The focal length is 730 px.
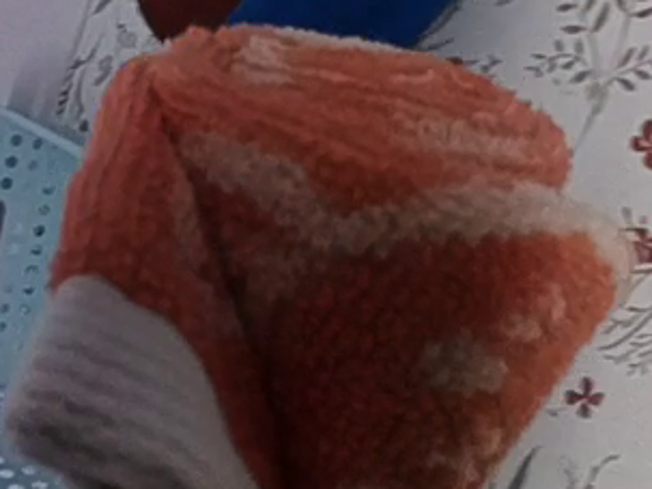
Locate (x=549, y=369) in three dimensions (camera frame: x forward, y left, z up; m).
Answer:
(0.074, -0.023, -0.014)

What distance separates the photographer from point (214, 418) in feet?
0.23

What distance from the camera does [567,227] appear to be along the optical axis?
0.08 metres

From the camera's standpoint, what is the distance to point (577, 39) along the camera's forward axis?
0.26m

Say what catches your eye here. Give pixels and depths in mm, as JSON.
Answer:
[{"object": "plastic basket", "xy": [1, 332], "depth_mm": 477}, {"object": "orange towel", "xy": [334, 311], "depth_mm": 72}]

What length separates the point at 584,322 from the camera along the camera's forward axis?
7.7 cm

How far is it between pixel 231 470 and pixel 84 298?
22 millimetres

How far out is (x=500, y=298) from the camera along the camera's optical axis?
72 millimetres

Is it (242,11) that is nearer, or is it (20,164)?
(242,11)

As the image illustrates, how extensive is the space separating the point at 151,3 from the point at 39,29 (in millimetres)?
195

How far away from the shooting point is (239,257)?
0.07 metres

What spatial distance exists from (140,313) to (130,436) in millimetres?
12

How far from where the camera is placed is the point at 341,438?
7.1cm

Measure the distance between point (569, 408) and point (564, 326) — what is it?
0.20m

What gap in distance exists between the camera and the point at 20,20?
479 millimetres

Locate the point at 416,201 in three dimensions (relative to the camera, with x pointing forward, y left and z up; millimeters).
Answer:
(72, -9, 4)

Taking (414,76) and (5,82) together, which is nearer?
(414,76)

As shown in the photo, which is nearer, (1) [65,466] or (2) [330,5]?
(1) [65,466]
